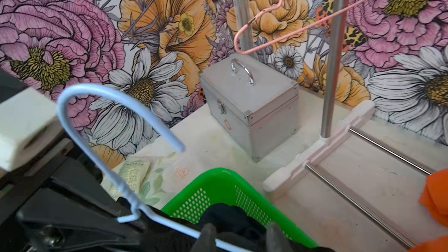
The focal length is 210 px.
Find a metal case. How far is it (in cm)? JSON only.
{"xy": [250, 94], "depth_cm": 50.7}
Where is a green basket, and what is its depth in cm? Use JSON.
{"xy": [219, 186], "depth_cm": 45.8}
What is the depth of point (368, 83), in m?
0.59
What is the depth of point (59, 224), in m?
0.15
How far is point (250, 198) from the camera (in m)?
0.41
